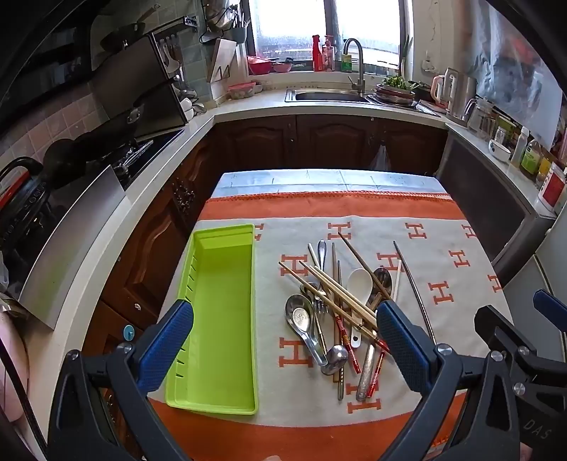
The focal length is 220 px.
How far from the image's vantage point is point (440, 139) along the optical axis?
30.06 inches

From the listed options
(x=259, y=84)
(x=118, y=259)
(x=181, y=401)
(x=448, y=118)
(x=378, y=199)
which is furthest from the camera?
(x=259, y=84)

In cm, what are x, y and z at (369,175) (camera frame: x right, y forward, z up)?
(24.2, 55.6, 18.4)

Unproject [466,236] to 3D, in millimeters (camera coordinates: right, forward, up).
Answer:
(431, 376, 11)

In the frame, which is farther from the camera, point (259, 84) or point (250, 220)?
point (259, 84)

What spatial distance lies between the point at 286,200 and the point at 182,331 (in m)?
0.423

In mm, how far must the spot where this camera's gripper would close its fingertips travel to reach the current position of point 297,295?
196

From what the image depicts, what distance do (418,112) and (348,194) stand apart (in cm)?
76.1

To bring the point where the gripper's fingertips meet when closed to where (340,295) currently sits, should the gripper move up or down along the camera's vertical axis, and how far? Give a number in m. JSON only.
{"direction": "down", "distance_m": 0.045}

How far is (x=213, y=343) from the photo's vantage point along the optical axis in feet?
0.932

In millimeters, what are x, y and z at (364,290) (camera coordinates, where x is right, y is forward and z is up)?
(125, 311, -76)

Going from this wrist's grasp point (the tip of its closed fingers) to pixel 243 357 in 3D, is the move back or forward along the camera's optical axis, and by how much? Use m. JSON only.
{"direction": "forward", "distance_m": 0.139}

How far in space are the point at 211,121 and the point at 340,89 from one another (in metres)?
0.864

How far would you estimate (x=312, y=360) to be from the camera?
0.261 meters

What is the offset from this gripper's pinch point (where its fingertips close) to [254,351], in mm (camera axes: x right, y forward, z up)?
(-36, 129, -111)

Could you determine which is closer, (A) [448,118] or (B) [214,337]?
(B) [214,337]

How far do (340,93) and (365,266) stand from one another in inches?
45.38

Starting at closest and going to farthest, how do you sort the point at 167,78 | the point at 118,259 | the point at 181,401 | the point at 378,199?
the point at 181,401, the point at 118,259, the point at 378,199, the point at 167,78

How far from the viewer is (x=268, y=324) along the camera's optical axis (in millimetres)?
303

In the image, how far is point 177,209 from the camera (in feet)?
1.964

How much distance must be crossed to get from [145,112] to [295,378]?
103.1cm

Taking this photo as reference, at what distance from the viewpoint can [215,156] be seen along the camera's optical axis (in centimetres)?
87.4

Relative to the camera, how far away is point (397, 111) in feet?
2.374

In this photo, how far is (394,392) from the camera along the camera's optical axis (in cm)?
21.1

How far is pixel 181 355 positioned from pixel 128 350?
0.255m

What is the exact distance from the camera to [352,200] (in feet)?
1.550

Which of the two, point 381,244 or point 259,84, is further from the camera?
point 259,84
